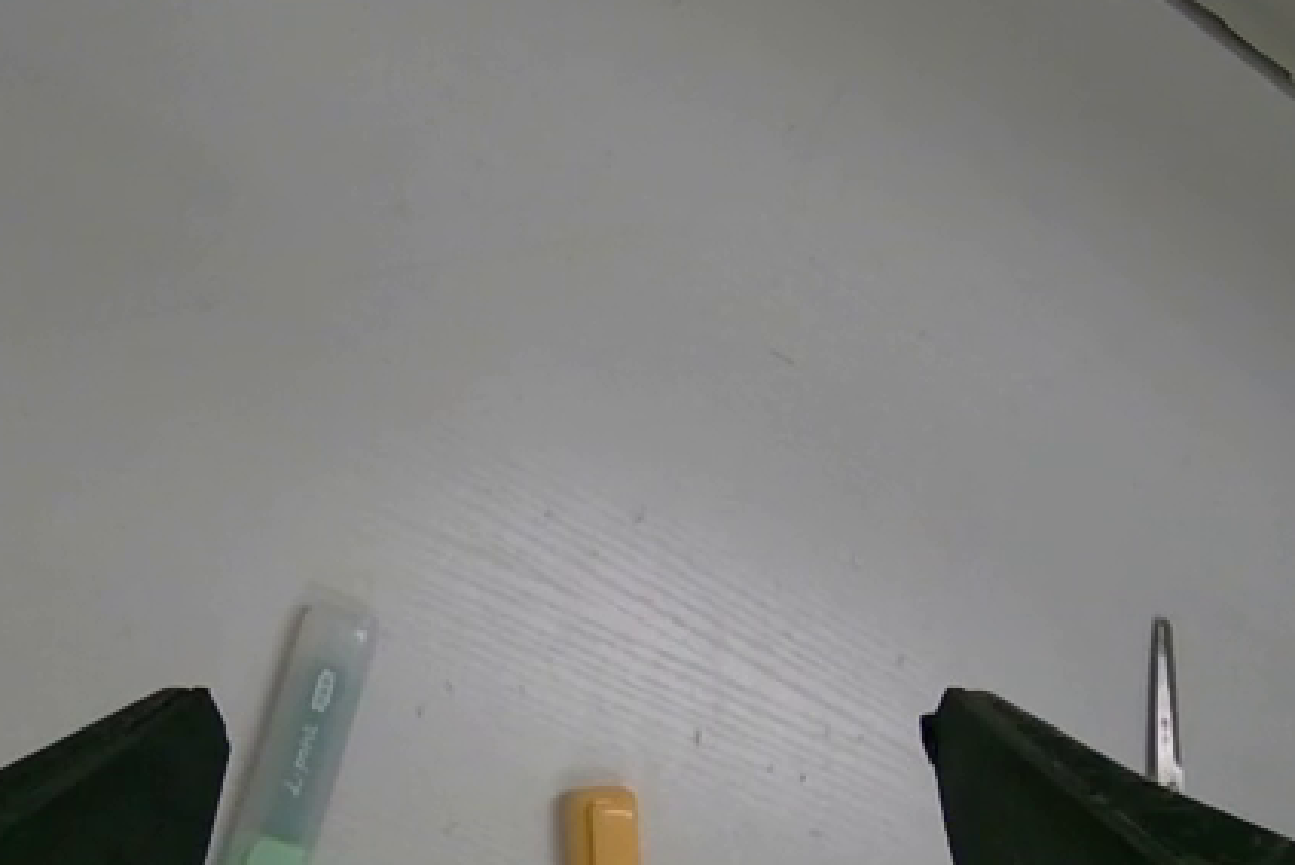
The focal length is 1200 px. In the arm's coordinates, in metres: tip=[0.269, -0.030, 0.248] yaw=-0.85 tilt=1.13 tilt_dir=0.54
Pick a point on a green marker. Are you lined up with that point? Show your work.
Green marker: pixel (264, 863)
Where the gripper would land, going straight down: (327, 785)
Offset right in the image ≈ -0.018 m
Offset up in the image ≈ -0.023 m
Image right, in the arm's axes = (cos(yaw), sin(yaw)) = (cos(-0.85), sin(-0.85)) = (0.660, -0.751)
Image up, in the arm's axes = (-sin(yaw), cos(yaw)) = (0.751, 0.660)
Move = offset right × image right + offset up × image up = -0.018 × (0.660, -0.751) + (-0.023) × (0.751, 0.660) = (-0.029, -0.002) m
Target = tip + move = (0.269, -0.030) + (-0.029, -0.002) = (0.240, -0.032) m
Distance to move = √((-0.029)² + (-0.002)²) = 0.029 m
Lined up (within 0.02 m)? 0.029 ≥ 0.02, so no
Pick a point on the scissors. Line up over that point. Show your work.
Scissors: pixel (1168, 750)
Where the gripper would land, going straight down: (327, 785)
Offset right in the image ≈ 0.340 m
Offset up in the image ≈ 0.017 m
Image right, in the arm's axes = (cos(yaw), sin(yaw)) = (cos(-0.85), sin(-0.85)) = (0.660, -0.751)
Image up, in the arm's axes = (-sin(yaw), cos(yaw)) = (0.751, 0.660)
Move = offset right × image right + offset up × image up = 0.340 × (0.660, -0.751) + 0.017 × (0.751, 0.660) = (0.237, -0.244) m
Target = tip + move = (0.269, -0.030) + (0.237, -0.244) = (0.506, -0.274) m
Distance to move = √(0.237² + (-0.244)²) = 0.340 m
Lined up before the move (within 0.02 m)? 0.340 ≥ 0.02, so no
